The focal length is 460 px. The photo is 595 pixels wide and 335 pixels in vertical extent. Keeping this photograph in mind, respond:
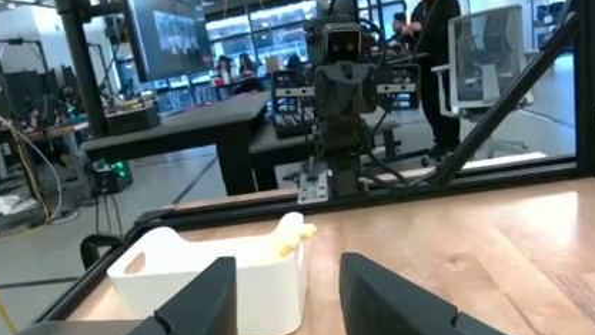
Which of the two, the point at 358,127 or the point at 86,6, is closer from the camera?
the point at 358,127

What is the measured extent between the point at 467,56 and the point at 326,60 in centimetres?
320.1

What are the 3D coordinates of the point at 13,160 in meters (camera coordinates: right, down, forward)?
(-3.061, -0.084, 4.647)

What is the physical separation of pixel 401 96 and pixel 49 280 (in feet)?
9.36

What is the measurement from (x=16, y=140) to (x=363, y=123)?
14.920 ft

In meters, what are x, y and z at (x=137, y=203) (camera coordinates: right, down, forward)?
(-1.386, 0.308, 3.861)

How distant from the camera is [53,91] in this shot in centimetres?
475.9

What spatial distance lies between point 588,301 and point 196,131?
2.839 ft

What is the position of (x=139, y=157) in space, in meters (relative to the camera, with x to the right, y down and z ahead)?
(-0.406, -0.026, 1.145)

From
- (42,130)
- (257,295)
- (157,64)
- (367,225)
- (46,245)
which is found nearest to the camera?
(257,295)

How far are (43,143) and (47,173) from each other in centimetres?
32.0

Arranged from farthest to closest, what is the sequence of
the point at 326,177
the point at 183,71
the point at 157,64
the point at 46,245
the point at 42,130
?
the point at 42,130 > the point at 46,245 > the point at 183,71 > the point at 157,64 > the point at 326,177

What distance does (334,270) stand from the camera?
1.811 ft

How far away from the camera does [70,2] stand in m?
1.09

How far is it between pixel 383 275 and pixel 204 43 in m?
1.55

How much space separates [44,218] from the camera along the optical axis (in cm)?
411.9

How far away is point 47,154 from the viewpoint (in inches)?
179.52

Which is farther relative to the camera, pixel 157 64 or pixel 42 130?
pixel 42 130

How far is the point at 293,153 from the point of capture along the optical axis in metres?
1.10

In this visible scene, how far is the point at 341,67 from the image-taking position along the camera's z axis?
582 mm

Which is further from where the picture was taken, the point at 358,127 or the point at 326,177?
the point at 326,177

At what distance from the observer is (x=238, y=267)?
409mm

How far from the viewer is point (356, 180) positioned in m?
0.76
